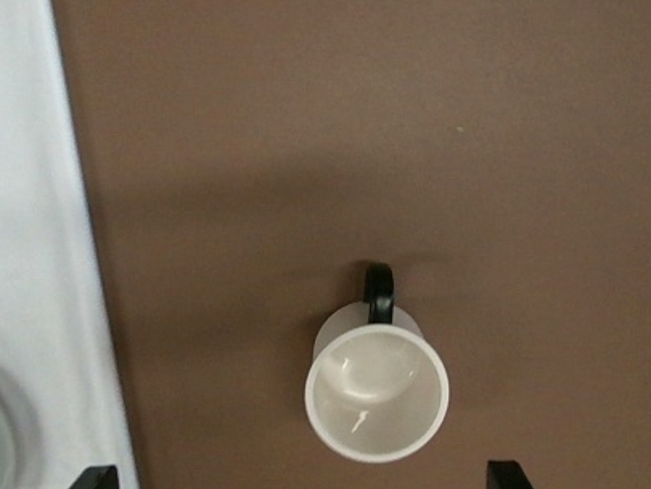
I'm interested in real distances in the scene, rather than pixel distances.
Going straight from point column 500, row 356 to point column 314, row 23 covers 29.3 centimetres.
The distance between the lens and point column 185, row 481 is 51.3 centimetres.
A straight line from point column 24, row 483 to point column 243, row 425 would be 18.8 centimetres long.
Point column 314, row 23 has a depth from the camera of 45.4 centimetres.
